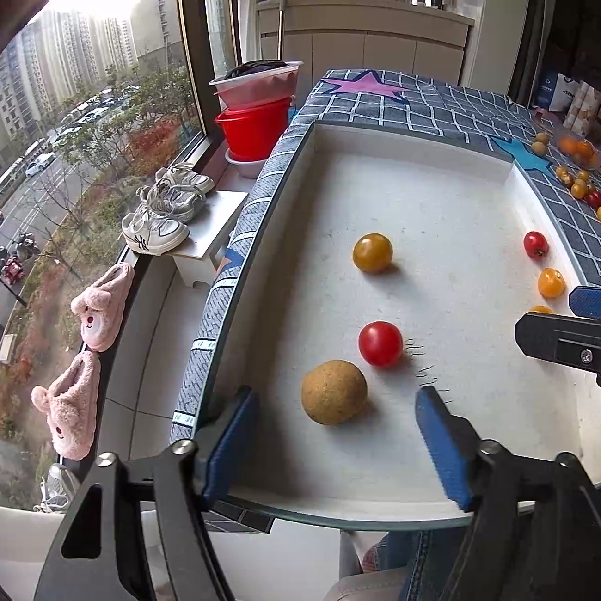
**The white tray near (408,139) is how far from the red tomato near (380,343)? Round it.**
My estimate is 8 in.

